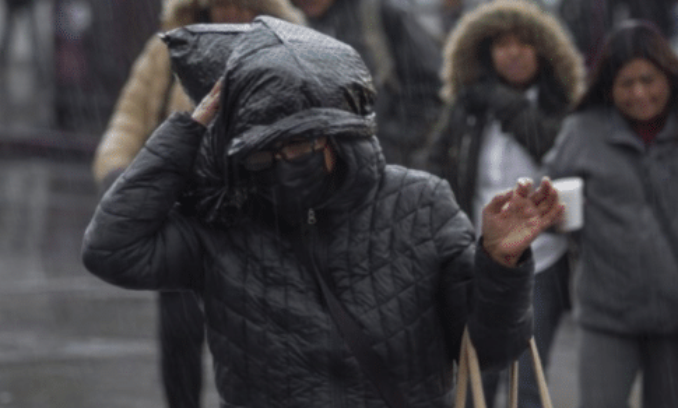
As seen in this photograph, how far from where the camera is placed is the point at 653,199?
1105 centimetres

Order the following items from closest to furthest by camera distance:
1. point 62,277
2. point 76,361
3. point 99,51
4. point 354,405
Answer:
point 354,405, point 76,361, point 62,277, point 99,51

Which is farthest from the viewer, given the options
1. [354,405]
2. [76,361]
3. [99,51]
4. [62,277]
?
[99,51]

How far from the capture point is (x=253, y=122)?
21.9ft

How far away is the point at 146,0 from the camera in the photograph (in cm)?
3523

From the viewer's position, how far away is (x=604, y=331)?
11.0m

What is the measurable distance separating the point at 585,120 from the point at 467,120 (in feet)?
4.38

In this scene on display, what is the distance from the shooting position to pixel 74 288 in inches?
830

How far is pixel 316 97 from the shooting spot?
6.65 meters

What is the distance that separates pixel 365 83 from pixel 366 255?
0.35 m

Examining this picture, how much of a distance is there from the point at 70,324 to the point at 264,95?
12.5 metres

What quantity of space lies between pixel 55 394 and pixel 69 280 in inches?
230

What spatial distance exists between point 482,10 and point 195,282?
5476mm

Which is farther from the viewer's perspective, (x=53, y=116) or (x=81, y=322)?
(x=53, y=116)

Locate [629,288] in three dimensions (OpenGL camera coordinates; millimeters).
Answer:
(868, -253, -10912)

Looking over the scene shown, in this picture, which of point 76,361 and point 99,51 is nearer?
point 76,361

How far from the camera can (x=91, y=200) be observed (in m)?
29.4

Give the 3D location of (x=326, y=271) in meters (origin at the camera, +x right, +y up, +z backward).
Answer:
(-0.02, -0.13, -6.94)

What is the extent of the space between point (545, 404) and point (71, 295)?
1398 cm

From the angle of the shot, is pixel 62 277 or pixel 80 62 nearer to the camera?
pixel 62 277

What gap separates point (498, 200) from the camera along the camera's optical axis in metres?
6.51

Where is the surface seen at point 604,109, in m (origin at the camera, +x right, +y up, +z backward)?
(0.83, 0.29, -11.37)

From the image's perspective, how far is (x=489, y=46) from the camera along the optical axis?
1278 centimetres
